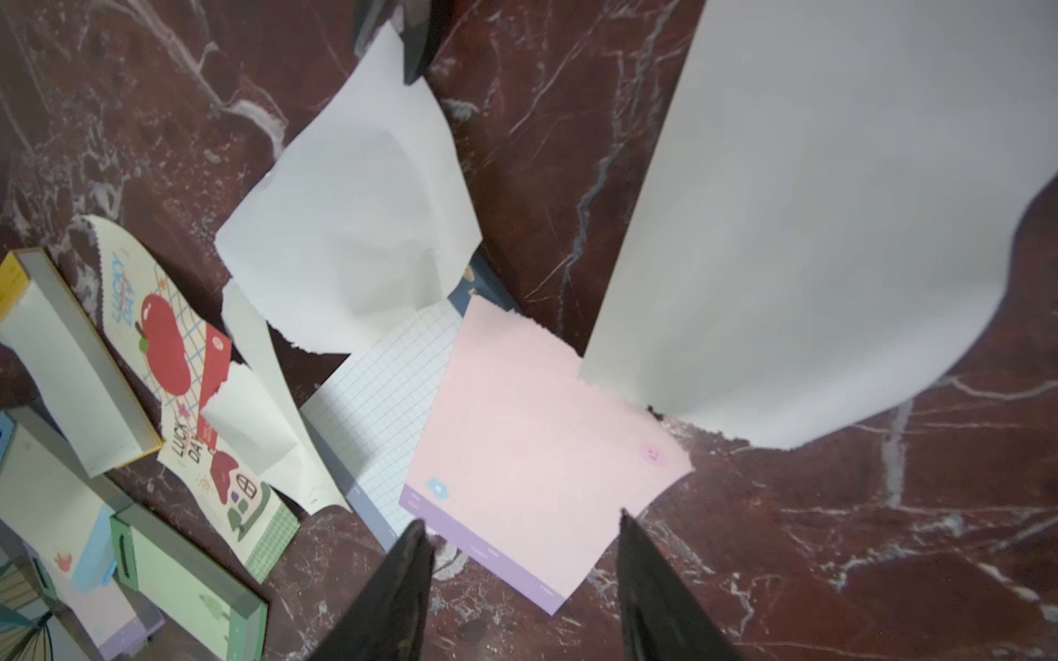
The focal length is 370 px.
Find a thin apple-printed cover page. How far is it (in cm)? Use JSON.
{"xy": [174, 350], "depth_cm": 22.1}
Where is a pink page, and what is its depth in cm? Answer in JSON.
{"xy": [538, 453], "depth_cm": 15.2}
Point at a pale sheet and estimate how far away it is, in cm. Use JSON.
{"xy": [347, 242], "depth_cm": 14.7}
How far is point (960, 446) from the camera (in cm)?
11.6
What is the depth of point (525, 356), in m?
0.14
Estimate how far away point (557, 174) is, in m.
0.13
